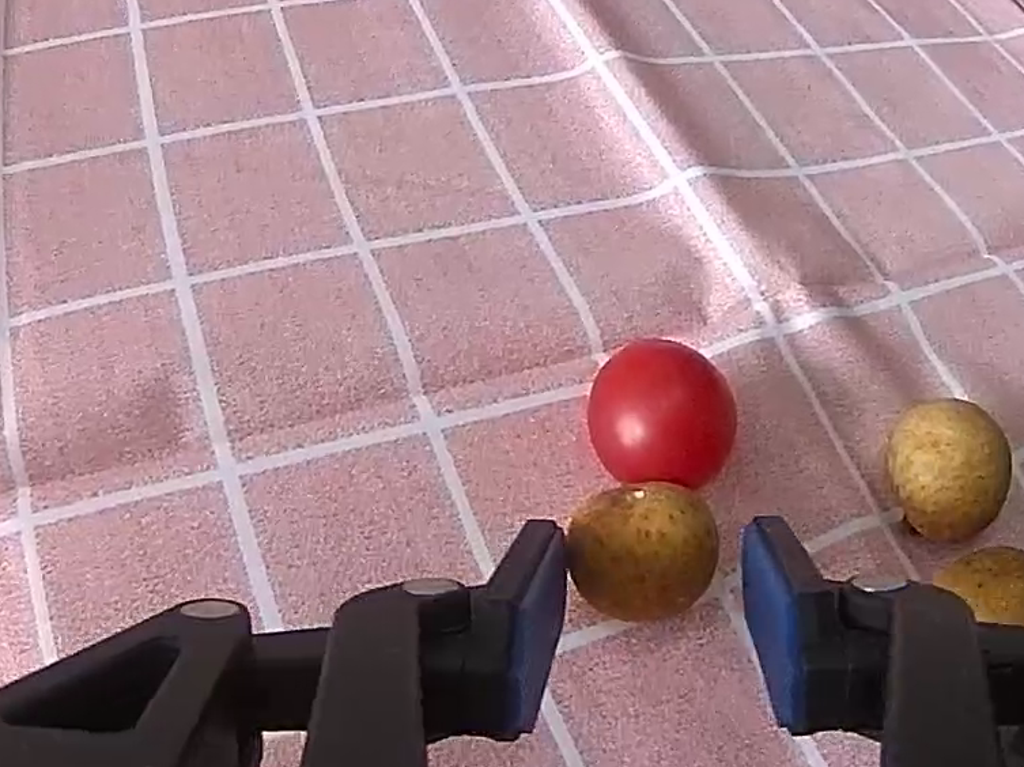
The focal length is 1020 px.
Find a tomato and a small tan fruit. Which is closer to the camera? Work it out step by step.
Tomato: at (661, 403), depth ≈ 17.7 cm
Small tan fruit: at (638, 544), depth ≈ 14.8 cm
Comparison: 14.8 < 17.7
Closer: small tan fruit
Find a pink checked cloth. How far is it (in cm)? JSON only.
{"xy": [94, 195], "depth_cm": 19.9}
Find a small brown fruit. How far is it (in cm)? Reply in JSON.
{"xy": [1008, 586], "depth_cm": 16.6}
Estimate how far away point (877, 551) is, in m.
0.191
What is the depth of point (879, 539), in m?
0.193
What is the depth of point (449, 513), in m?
0.176
